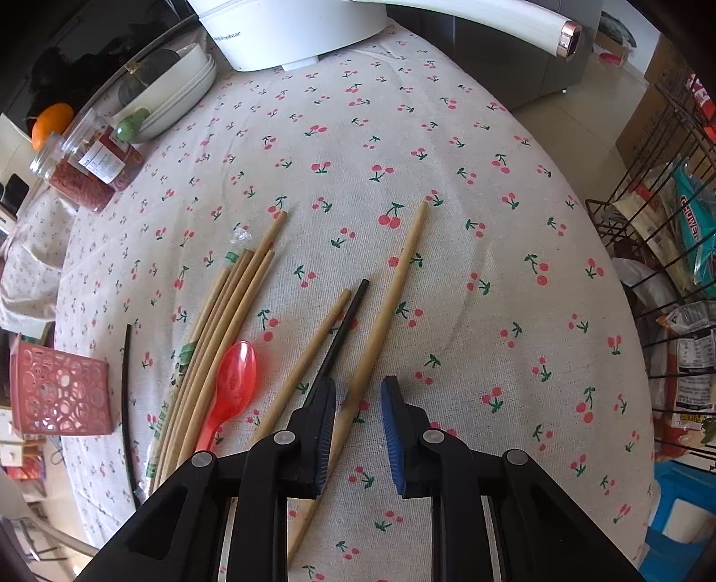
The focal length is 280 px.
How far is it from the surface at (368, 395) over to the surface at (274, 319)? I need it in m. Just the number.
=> 0.065
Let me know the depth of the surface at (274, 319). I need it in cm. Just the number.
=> 14.5
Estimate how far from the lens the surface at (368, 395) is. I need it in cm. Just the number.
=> 12.8
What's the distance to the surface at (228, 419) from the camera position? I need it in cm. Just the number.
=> 13.5
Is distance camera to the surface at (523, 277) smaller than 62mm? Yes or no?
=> no
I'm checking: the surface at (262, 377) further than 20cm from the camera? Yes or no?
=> no
